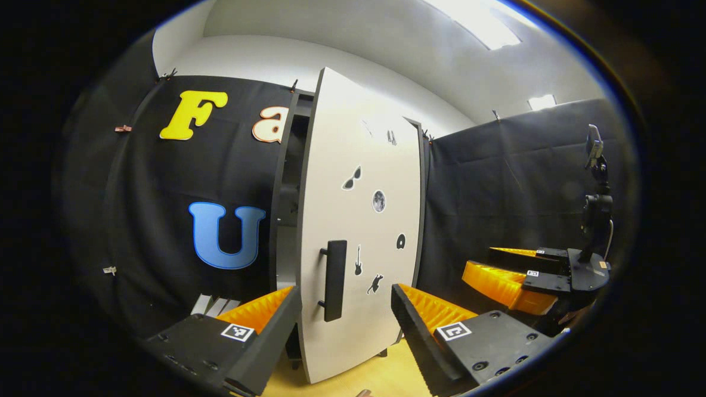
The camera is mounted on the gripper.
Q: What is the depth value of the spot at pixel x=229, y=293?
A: 0.627 m.
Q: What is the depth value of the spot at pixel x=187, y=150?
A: 0.570 m.
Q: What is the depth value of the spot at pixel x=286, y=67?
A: 0.850 m.
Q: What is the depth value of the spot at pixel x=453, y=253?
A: 1.004 m.
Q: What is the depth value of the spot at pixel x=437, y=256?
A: 1.067 m.
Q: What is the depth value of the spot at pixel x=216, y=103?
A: 0.634 m.
